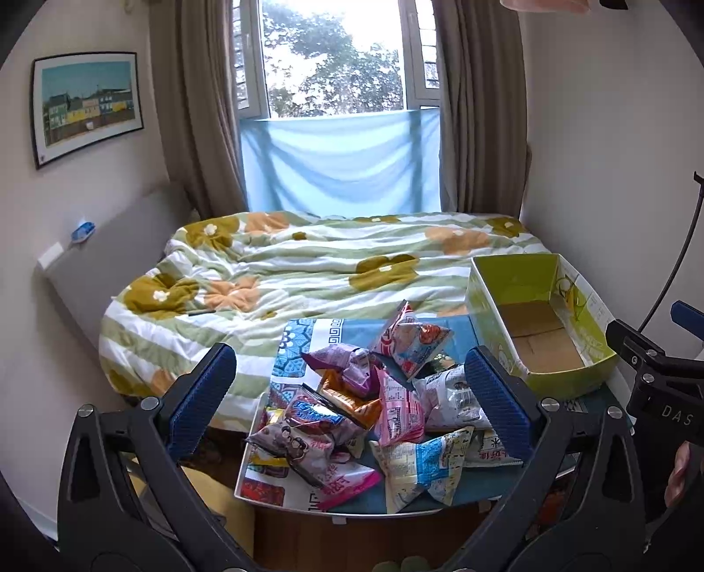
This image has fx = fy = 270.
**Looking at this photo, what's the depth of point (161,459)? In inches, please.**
Approximately 1.7 inches.

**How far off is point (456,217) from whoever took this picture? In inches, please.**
Approximately 55.5 inches.

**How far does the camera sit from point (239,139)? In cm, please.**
Approximately 138.0 centimeters.

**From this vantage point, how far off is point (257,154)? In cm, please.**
Approximately 152.1 centimeters.

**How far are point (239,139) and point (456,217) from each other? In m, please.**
Approximately 1.343 meters.

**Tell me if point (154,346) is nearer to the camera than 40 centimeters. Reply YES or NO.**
NO.

